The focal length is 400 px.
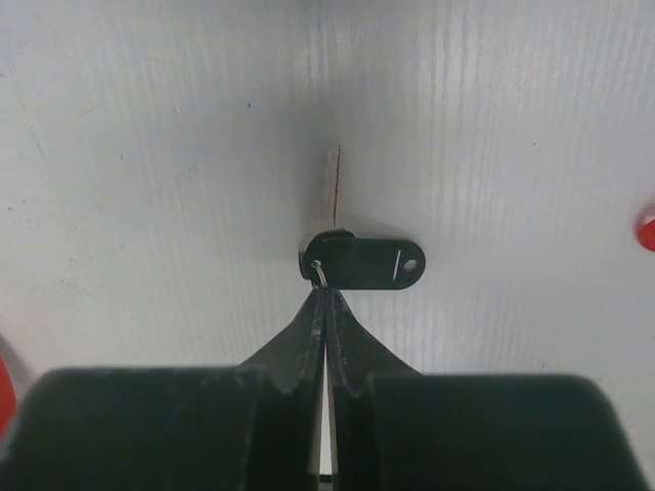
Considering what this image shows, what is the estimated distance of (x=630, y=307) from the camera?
167 millimetres

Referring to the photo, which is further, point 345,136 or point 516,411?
point 345,136

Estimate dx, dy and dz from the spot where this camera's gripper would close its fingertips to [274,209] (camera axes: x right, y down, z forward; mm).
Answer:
(-20, -34, 12)

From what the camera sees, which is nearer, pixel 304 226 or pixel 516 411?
pixel 516 411

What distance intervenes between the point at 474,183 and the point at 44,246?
0.189 m

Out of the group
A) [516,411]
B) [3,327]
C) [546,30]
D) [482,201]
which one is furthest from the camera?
[3,327]

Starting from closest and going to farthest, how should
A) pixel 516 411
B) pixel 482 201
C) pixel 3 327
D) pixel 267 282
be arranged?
1. pixel 516 411
2. pixel 482 201
3. pixel 267 282
4. pixel 3 327

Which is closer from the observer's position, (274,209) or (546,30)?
(546,30)

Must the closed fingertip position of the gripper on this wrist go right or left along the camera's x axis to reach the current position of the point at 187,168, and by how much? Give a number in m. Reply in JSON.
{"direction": "left", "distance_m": 0.054}

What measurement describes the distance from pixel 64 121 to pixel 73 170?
2.0 centimetres

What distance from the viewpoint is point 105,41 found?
0.139 metres

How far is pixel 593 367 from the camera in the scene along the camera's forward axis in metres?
0.183

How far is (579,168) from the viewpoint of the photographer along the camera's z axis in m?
0.143

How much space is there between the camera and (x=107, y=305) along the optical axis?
0.634 ft

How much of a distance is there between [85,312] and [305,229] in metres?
0.122

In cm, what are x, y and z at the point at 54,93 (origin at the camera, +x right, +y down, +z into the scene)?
(-10.3, -5.9, 14.9)

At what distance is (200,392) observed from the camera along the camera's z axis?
32 mm

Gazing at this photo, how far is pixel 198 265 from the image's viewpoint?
178 mm

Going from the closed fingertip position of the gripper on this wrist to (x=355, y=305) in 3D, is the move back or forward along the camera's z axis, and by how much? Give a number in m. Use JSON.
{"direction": "forward", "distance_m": 0.030}

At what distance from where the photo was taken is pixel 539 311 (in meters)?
0.172

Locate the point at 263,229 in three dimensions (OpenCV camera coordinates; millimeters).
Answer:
(-27, -9, 166)

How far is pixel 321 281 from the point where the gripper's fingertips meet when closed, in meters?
0.012

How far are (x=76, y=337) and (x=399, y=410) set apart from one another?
22.3 centimetres

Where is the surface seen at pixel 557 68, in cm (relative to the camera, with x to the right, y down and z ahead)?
(7.4, -6.0, 12.9)

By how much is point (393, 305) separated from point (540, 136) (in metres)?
0.088

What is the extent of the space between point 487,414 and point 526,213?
139mm

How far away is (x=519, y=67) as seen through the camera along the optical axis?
130 mm
